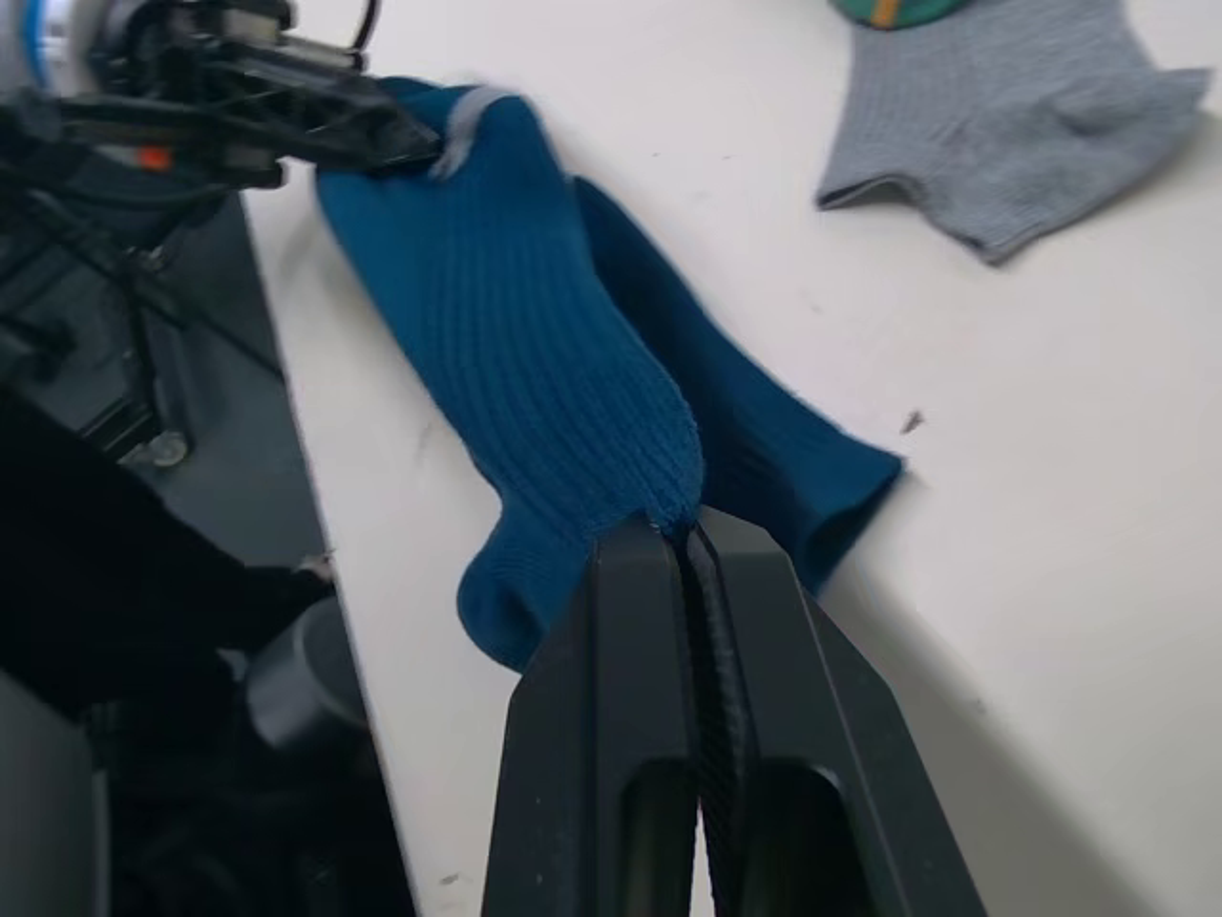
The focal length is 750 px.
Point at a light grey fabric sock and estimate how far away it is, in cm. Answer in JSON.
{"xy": [1012, 113], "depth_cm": 20.3}
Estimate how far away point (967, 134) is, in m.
0.21
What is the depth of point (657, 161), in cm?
27.0
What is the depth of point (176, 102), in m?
0.21
